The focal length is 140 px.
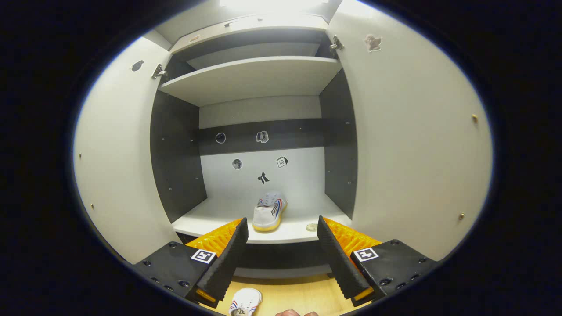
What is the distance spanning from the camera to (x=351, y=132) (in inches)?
11.33

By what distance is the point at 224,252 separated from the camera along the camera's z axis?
0.07 metres

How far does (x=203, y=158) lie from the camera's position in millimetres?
511

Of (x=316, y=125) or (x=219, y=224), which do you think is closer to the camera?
(x=219, y=224)

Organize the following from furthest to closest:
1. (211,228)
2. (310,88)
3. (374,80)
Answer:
(310,88) → (211,228) → (374,80)

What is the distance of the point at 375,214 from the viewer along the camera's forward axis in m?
0.19

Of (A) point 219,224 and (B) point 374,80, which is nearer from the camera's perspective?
(B) point 374,80

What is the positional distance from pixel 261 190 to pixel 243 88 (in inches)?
16.68

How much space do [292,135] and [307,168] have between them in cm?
15.2

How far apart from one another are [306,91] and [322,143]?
9.16 inches

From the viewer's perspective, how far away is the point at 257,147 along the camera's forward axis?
512mm

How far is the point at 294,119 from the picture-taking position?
0.51 m

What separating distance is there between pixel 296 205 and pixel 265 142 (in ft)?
0.90

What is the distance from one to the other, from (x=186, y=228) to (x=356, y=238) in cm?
38.4

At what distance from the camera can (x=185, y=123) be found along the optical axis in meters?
0.40

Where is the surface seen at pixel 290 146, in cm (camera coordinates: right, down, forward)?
(3.3, -6.1, 51.3)

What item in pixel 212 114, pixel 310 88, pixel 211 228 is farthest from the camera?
pixel 212 114

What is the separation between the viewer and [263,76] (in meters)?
0.32

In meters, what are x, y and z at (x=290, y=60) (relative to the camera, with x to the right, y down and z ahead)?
(0.020, -0.268, 0.247)

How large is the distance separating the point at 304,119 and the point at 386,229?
18.60 inches

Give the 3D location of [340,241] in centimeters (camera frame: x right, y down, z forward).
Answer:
(4.6, 7.3, 8.7)

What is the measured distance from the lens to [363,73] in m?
0.18

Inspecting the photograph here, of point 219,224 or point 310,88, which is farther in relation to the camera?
point 310,88
